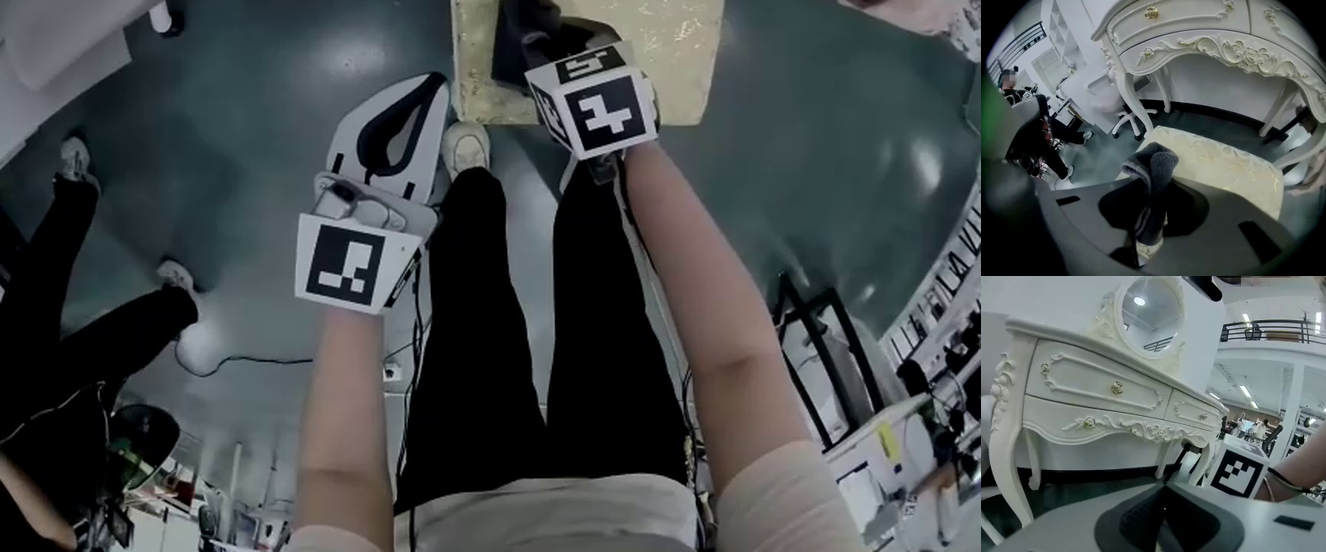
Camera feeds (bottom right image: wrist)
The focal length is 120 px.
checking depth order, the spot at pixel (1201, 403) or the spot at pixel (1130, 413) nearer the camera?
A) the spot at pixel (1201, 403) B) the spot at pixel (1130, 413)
B)

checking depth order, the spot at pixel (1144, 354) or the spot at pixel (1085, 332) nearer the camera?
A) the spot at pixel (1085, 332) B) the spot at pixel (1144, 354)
A)

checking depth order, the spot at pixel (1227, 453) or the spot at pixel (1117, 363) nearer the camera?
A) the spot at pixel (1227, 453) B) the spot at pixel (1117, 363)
A)

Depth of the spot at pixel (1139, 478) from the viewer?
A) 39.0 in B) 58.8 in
A)

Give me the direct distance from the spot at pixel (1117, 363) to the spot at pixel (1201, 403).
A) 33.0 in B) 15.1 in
B)

